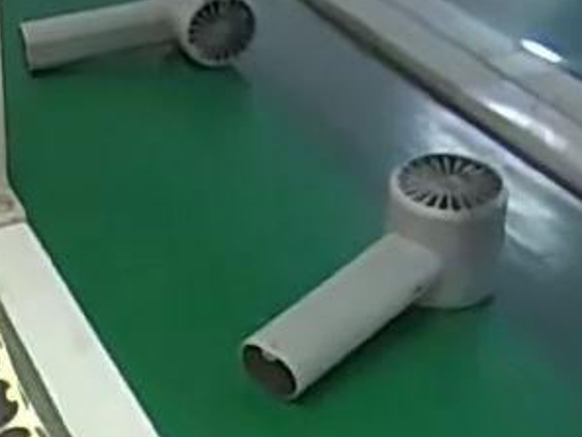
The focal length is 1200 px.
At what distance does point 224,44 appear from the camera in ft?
2.71

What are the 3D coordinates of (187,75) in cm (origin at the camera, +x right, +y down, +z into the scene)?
(-7.3, -10.0, 84.0)

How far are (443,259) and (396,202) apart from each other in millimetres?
34

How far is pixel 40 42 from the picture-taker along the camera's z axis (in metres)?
0.79

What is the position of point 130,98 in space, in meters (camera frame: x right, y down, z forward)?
(-0.117, -0.087, 0.866)

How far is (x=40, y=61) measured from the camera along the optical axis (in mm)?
791

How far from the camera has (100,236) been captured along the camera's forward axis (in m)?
1.04

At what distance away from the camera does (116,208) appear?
0.98 metres

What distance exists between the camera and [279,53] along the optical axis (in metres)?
0.84

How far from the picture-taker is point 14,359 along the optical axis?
0.53 metres

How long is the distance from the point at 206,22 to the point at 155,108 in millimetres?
87

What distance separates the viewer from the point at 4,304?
0.56 metres

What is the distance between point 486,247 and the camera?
582mm

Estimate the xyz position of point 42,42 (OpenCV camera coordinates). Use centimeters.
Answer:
(-16.5, -11.7, 78.6)
